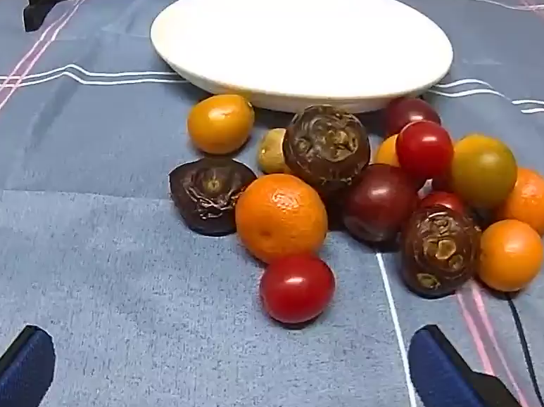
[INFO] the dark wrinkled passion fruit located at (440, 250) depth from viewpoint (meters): 0.18
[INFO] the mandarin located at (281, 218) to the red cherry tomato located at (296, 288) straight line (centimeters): 3
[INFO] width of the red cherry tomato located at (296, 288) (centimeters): 3
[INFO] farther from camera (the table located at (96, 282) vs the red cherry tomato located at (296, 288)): table
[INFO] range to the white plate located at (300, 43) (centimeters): 37
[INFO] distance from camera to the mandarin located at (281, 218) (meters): 0.19
